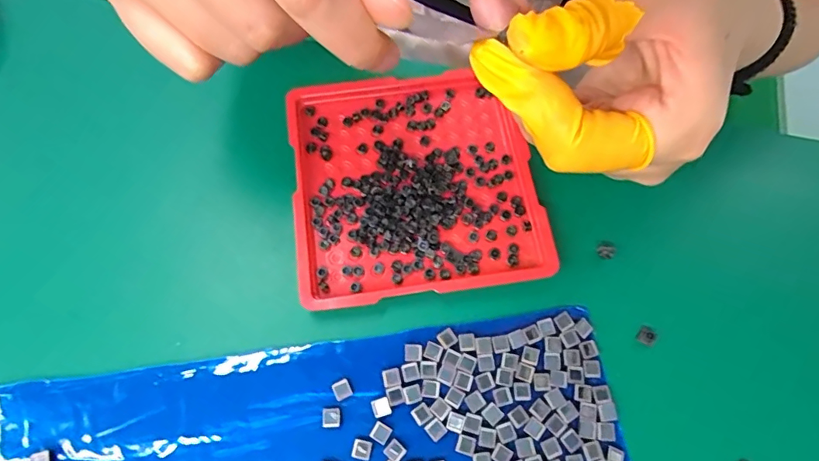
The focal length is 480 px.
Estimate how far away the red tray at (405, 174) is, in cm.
20.4
